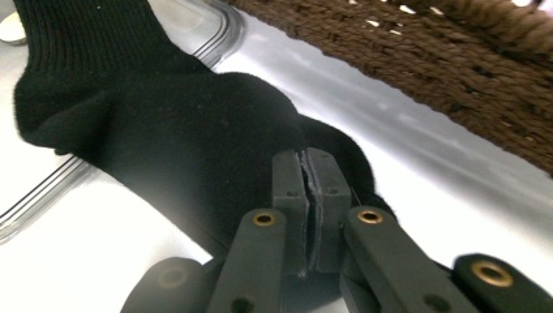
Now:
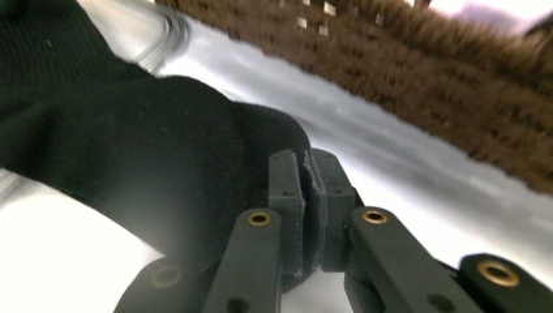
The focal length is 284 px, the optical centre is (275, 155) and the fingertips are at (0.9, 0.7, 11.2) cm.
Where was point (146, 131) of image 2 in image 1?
[205, 123]
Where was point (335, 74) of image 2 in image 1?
[403, 79]
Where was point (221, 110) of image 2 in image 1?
[286, 108]
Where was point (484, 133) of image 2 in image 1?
out of view
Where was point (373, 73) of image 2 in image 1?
[449, 80]
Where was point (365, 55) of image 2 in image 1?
[444, 59]
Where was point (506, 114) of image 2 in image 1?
out of view
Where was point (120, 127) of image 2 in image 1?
[178, 117]
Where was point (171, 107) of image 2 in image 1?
[233, 101]
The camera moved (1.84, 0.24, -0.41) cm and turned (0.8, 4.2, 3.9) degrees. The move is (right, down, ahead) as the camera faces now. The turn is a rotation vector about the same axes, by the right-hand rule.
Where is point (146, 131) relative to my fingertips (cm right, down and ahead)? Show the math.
Match in image 1: (205, 123)
Lens distortion: small
Without the rotation = (205, 123) rotated by (-0.8, -4.2, -3.9) degrees = (181, 132)
Shift in x = 181 - 146 = 35 px
Pixels from centre = 181 - 275 = -94 px
Depth = (focal length · move right - pixels from centre · move ahead) / shift = (284 · 1.84 - (-94) · (-0.41)) / 35 = (522.56 - 38.54) / 35 = 484.02 / 35 = 13.8 cm
Right of the camera = (x - centre x) · depth / focal length = (146 - 275) · 13.8 / 284 = -6.3 cm
Down from the camera = (y - centre y) · depth / focal length = (131 - 155) · 13.8 / 284 = -1.2 cm
From the fingertips = (right, down, depth) - fingertips = (-6.3, -1.2, 13.8) - (0.9, 0.7, 11.2) = (-7.2, -1.9, 2.6) cm
Would closing now pinch that exact spot? no
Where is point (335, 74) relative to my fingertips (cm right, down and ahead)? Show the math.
Match in image 1: (403, 79)
Lens distortion: small
Without the rotation = (403, 79) rotated by (-0.8, -4.2, -3.9) degrees = (373, 78)
Shift in x = 373 - 335 = 38 px
Pixels from centre = 373 - 275 = 98 px
Depth = (focal length · move right - pixels from centre · move ahead) / shift = (284 · 1.84 - 98 · (-0.41)) / 38 = (522.56 - (-40.18)) / 38 = 562.74 / 38 = 14.8 cm
Right of the camera = (x - centre x) · depth / focal length = (335 - 275) · 14.8 / 284 = 3.1 cm
Down from the camera = (y - centre y) · depth / focal length = (74 - 155) · 14.8 / 284 = -4.2 cm
From the fingertips = (right, down, depth) - fingertips = (3.1, -4.2, 14.8) - (0.9, 0.7, 11.2) = (2.2, -4.9, 3.6) cm
Would closing now pinch that exact spot? no
